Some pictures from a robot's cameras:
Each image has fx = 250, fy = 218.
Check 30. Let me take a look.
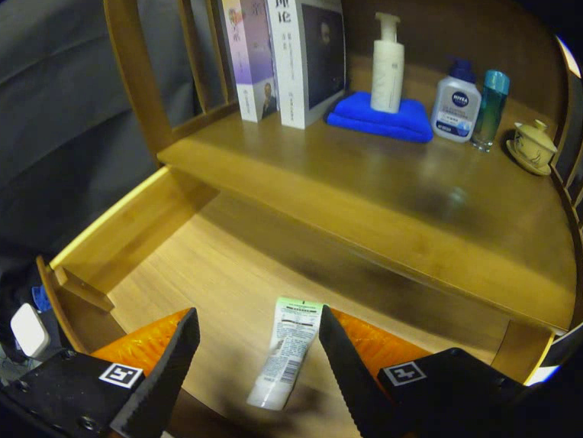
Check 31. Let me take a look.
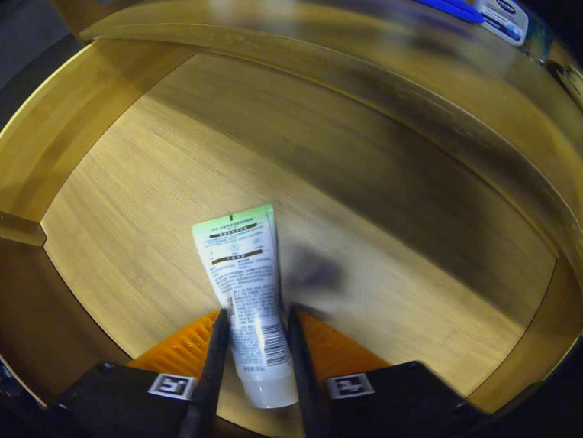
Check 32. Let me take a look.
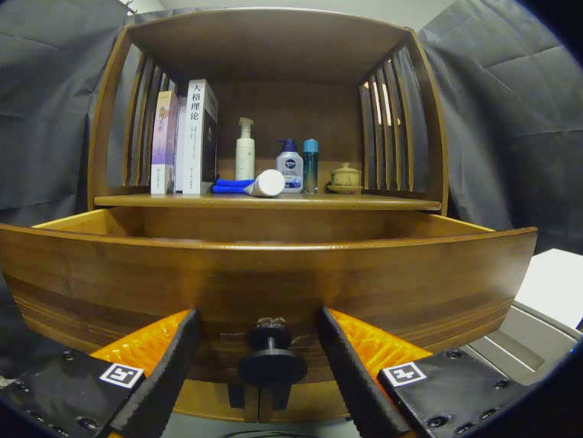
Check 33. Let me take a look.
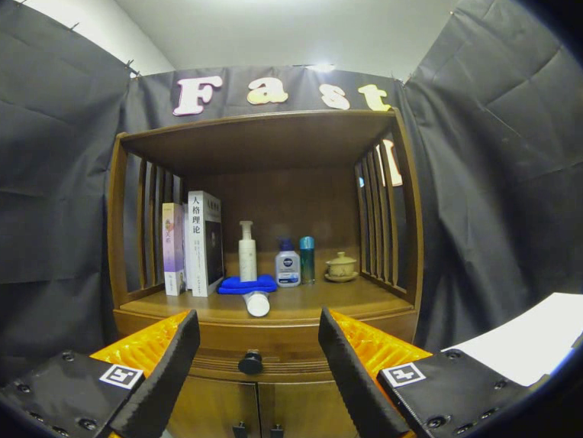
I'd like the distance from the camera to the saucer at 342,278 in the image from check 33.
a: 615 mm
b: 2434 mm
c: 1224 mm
a
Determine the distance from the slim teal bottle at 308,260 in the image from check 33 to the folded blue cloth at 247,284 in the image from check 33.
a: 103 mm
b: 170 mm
b
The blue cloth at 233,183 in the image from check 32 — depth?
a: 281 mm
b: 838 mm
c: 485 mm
c
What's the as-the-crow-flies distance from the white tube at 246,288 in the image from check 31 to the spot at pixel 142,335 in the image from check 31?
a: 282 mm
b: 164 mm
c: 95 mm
c
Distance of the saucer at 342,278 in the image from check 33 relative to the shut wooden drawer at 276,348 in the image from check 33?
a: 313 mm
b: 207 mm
a
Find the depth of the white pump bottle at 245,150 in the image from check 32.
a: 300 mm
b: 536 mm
b
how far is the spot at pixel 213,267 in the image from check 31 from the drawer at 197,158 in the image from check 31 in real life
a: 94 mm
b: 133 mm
a
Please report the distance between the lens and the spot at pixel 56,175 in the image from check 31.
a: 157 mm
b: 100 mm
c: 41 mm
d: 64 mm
a
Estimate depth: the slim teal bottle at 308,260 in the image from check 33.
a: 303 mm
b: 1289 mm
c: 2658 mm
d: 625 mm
d
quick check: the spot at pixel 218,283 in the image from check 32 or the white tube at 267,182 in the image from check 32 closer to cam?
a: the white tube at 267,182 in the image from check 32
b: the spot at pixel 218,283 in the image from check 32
b
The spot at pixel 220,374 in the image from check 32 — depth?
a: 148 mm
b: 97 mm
a
